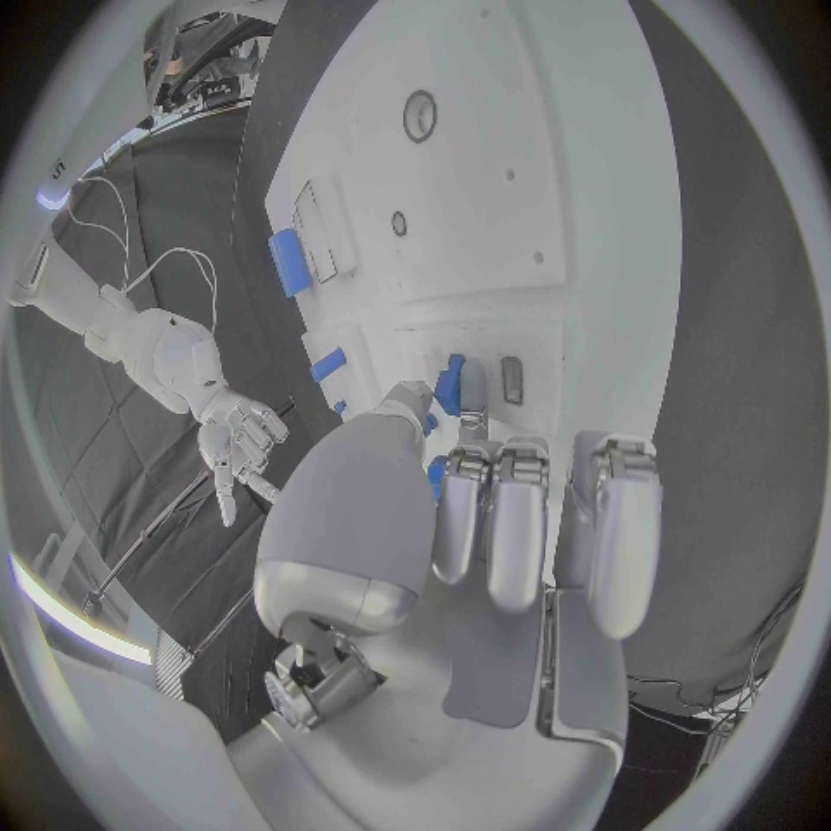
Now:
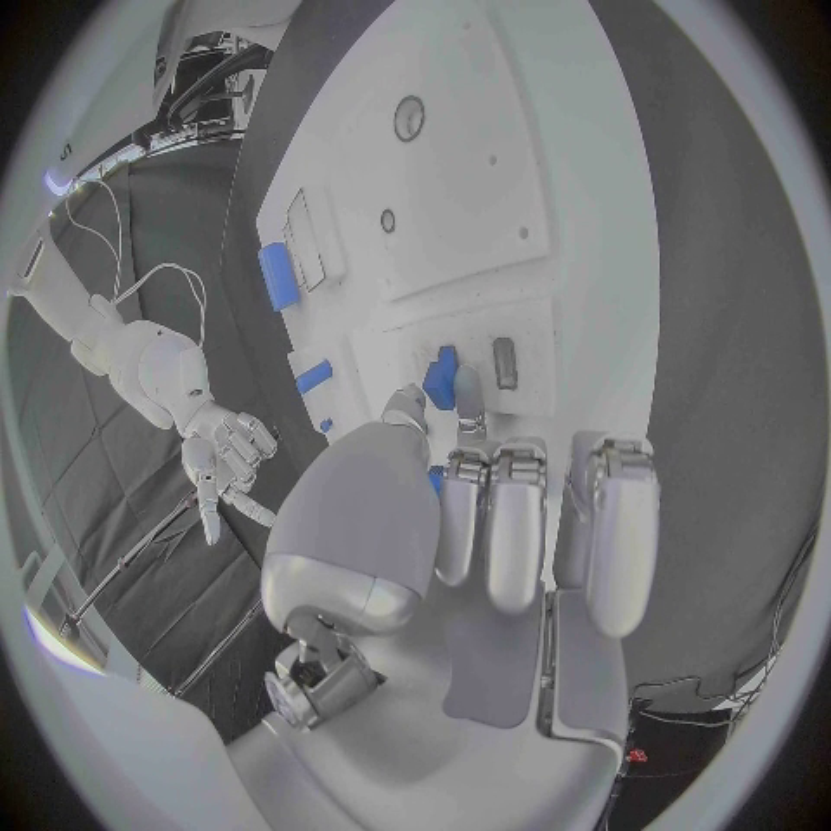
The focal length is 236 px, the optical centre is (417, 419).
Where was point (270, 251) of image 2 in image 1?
[281, 238]
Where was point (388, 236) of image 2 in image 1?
[399, 239]
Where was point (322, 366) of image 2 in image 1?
[336, 354]
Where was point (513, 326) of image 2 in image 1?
[522, 347]
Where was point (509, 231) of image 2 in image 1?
[524, 253]
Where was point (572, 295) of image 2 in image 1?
[583, 324]
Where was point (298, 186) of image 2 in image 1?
[306, 177]
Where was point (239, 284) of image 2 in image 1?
[251, 261]
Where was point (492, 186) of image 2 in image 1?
[508, 203]
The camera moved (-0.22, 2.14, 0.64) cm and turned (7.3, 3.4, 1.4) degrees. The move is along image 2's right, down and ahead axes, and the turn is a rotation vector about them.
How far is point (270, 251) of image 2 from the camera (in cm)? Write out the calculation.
Same point in image 1: (281, 238)
Lens distortion: too large to triangulate
Depth: about 19.8 cm
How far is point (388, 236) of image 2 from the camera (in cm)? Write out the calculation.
Same point in image 1: (399, 239)
Lens distortion: too large to triangulate
Depth: about 13.0 cm
